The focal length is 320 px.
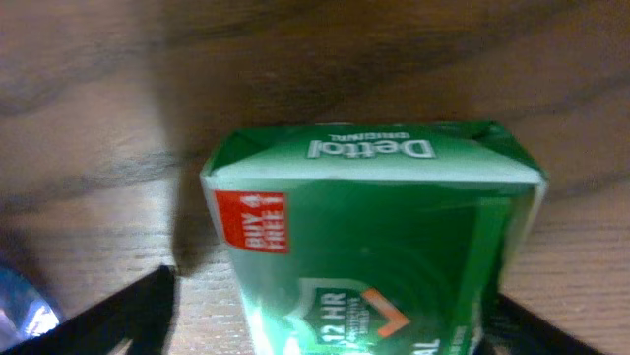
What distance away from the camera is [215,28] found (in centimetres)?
6.2

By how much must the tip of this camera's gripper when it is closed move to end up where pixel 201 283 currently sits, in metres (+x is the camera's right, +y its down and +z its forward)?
(-0.036, 0.000, 0.008)

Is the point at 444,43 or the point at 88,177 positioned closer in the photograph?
the point at 444,43

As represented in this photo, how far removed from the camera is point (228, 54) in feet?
0.212

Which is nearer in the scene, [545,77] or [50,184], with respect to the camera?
[545,77]

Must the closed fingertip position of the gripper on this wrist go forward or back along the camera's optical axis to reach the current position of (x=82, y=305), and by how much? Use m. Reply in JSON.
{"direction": "forward", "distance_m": 0.018}

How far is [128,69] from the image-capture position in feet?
0.221

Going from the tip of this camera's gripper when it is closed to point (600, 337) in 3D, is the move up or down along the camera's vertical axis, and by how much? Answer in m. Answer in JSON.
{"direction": "down", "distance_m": 0.020}

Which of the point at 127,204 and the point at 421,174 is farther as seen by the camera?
the point at 127,204

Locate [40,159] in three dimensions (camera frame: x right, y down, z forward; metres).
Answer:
(-0.069, -0.004, 0.081)

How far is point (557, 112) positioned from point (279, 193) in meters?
0.062

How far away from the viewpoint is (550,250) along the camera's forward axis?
3.47 inches

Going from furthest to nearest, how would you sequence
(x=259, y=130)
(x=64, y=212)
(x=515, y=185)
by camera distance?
(x=64, y=212)
(x=259, y=130)
(x=515, y=185)

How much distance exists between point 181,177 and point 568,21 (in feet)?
0.290

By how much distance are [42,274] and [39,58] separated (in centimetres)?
7.6

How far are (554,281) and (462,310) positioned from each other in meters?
0.057

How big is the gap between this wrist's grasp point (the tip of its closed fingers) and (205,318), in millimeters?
45

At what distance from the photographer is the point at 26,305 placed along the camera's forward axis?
4.16 inches

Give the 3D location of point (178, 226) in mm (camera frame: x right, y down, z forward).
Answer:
(-38, 14, 90)

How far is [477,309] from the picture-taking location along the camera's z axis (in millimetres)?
60

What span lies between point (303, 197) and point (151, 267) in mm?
75

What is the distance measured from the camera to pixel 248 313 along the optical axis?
0.067 metres

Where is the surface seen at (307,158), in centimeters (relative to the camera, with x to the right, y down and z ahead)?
(-0.1, -0.3, 5.3)

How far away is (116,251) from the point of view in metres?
0.097

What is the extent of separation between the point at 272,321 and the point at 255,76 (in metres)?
0.050

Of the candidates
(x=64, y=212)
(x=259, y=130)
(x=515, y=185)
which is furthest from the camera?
(x=64, y=212)

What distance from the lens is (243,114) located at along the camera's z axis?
7.1cm
